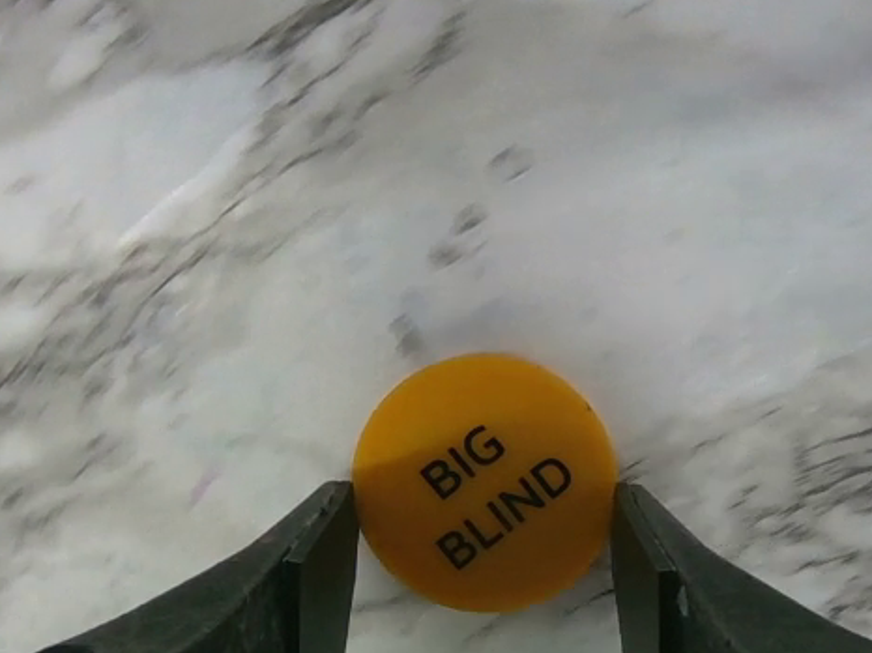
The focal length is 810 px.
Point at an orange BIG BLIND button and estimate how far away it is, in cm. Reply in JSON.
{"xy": [483, 451], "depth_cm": 14.3}
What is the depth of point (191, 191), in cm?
14.2
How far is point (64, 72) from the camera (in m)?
0.14
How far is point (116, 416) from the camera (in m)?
0.15
